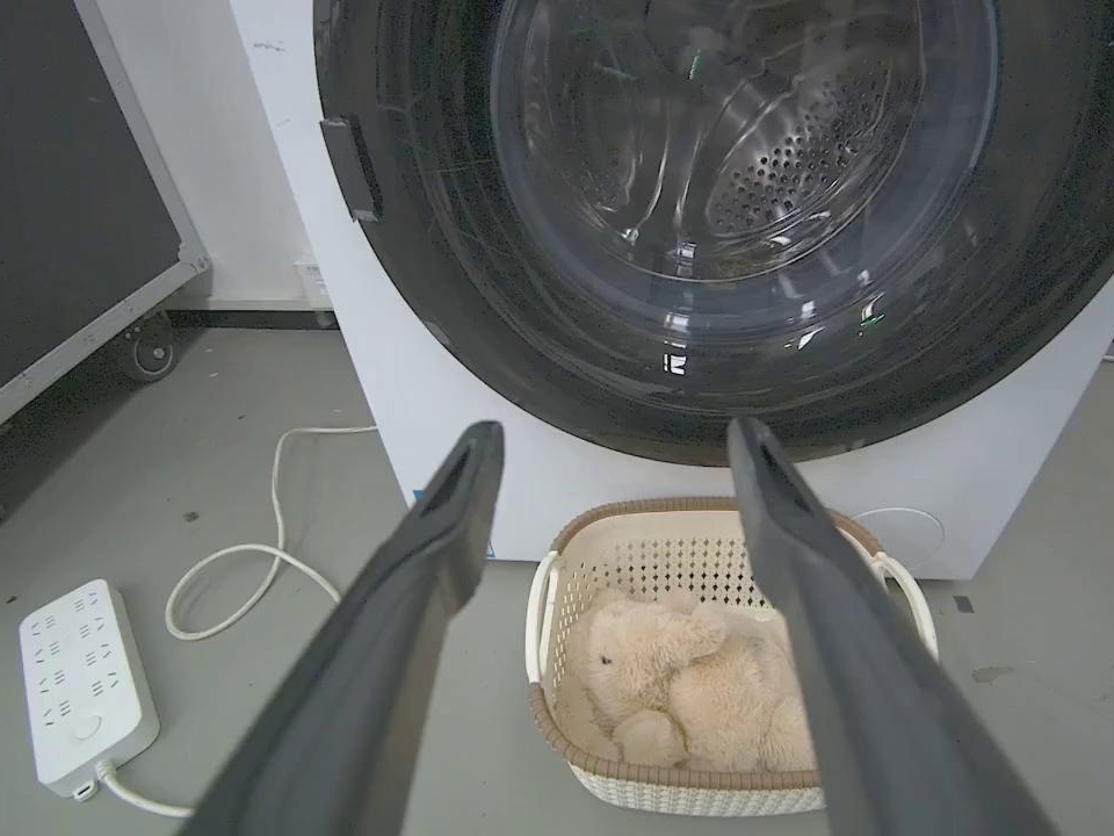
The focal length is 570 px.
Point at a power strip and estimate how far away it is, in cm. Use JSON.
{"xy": [92, 712], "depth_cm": 52.9}
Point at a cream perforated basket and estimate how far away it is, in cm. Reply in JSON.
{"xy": [664, 543], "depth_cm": 56.5}
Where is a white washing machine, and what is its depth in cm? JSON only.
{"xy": [685, 213], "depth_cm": 42.9}
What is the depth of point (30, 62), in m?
0.73
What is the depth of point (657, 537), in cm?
56.1
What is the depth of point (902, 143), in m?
0.39
